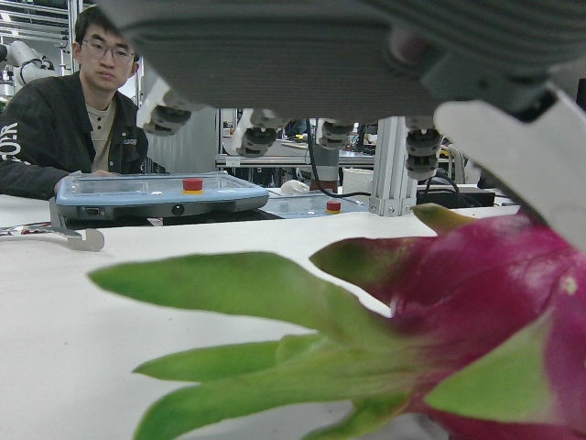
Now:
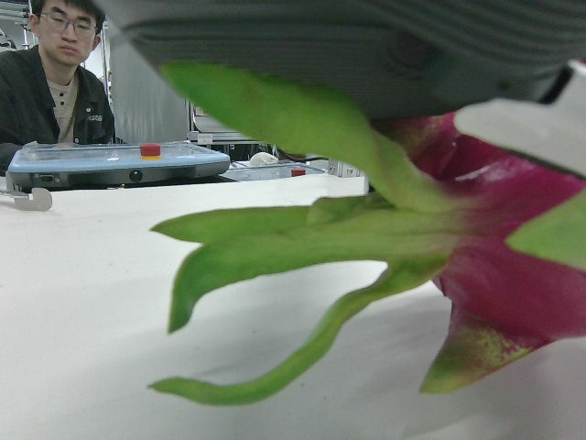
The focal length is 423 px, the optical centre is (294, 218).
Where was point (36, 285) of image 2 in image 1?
[100, 344]
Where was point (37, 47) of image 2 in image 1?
[78, 73]
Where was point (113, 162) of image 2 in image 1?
[156, 196]
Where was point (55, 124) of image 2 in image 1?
[91, 147]
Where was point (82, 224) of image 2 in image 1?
hidden
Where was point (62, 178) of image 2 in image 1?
[107, 211]
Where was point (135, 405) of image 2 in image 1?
out of view
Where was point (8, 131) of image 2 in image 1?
[49, 154]
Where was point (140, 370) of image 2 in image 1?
out of view
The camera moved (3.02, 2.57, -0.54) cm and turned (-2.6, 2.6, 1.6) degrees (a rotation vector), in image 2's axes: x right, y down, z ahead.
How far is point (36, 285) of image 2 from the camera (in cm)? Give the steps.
Match in image 1: (100, 344)
Lens distortion: small
Corrected for the turn = (100, 344) rotated by (2.6, -2.6, -1.6) degrees = (82, 332)
Disparity in y = 332 - 285 = 47 px
Pixels from centre = 332 - 218 = 114 px
Depth = (focal length · move down - pixels from centre · move ahead) / disparity = (423 · 2.57 - 114 · (-0.54)) / 47 = (1087.11 - (-61.56)) / 47 = 1148.67 / 47 = 24.4 cm
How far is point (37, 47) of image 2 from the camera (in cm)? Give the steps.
Match in image 1: (78, 73)
Lens distortion: small
Corrected for the turn = (78, 73) rotated by (2.6, -2.6, -1.6) degrees = (45, 54)
Disparity in x = 45 - 37 = 8 px, too small to triangulate
Estimated depth ≈ 127.9 cm
